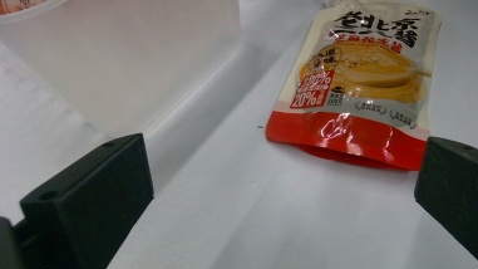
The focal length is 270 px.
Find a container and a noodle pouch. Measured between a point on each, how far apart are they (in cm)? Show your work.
Container: pixel (121, 53), depth ≈ 13.7 cm
Noodle pouch: pixel (350, 109), depth ≈ 15.3 cm
Gap in the image plane ≈ 12.4 cm
Depth gap = 15.3 − 13.7 = 1.6 cm
Total distance = √(gap in the image plane² + depth gap²) = √(12.4² + 1.6²) = 12.5 cm
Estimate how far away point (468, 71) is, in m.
0.185
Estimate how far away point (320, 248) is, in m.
0.134
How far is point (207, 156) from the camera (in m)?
0.170
